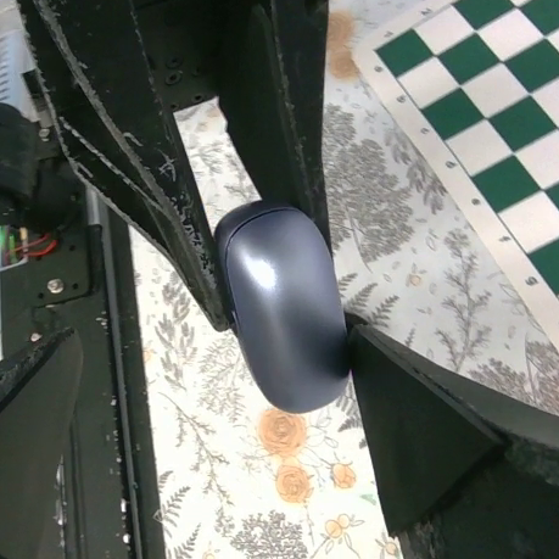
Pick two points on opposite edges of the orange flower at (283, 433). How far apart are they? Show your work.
Real size ≈ 3.8 cm
Edges: (258, 427), (304, 439)
Size in the image = √((304 − 258)² + (439 − 427)²) = 48 px
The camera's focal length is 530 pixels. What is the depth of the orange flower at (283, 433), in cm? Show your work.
Distance = focal length × real size ÷ size in the image = 530 × 3.8 ÷ 48 = 42.0 cm
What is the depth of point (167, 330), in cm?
47.7
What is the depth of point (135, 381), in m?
0.477
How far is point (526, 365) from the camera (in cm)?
37.6
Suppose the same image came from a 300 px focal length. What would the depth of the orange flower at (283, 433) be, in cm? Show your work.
Distance = focal length × real size ÷ size in the image = 300 × 3.8 ÷ 48 = 23.8 cm
